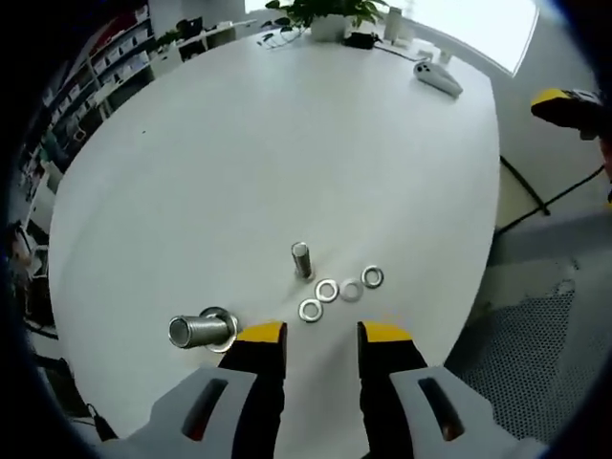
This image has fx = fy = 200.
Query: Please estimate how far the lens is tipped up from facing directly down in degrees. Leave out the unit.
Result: 25
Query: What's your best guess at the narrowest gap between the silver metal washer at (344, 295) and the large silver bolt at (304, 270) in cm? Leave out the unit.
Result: 2.3
